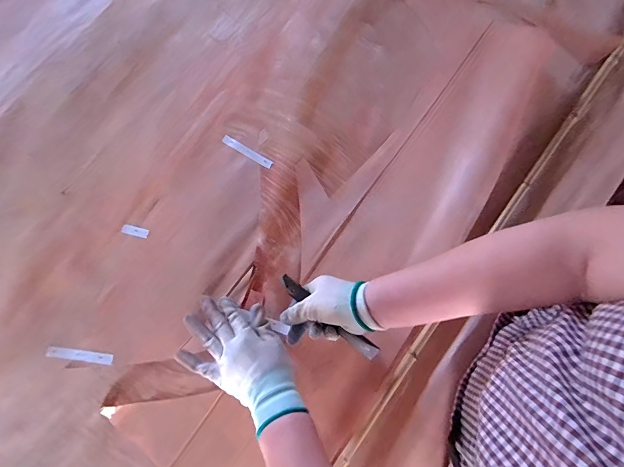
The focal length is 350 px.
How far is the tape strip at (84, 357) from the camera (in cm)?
49.0
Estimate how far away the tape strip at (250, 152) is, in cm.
56.9
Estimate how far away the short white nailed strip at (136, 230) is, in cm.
53.7
